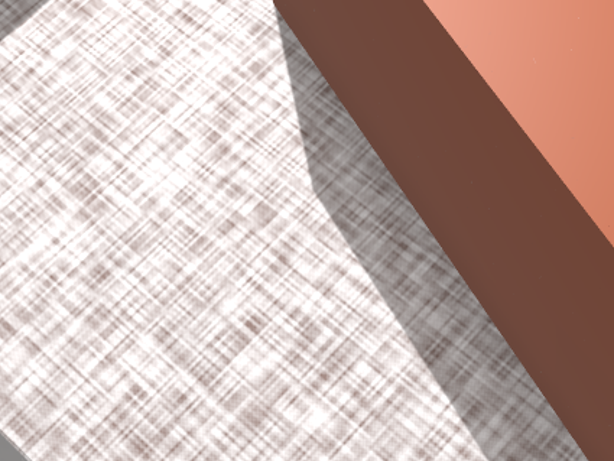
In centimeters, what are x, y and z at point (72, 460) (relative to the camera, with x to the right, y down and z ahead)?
(-14.9, 14.7, 83.7)

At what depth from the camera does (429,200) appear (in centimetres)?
82.0

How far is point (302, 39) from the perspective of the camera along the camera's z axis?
0.946 m

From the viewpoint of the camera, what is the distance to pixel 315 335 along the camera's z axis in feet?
2.787

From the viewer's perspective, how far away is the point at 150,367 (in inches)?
33.78

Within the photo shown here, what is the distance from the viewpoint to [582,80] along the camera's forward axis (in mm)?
564

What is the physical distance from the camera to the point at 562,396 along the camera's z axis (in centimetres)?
75.6

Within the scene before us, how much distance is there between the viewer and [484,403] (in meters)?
0.809

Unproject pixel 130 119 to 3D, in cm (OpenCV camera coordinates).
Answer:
(-12.9, -8.2, 95.4)

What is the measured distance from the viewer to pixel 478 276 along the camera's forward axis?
0.801 m

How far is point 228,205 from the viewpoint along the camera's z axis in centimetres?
90.6
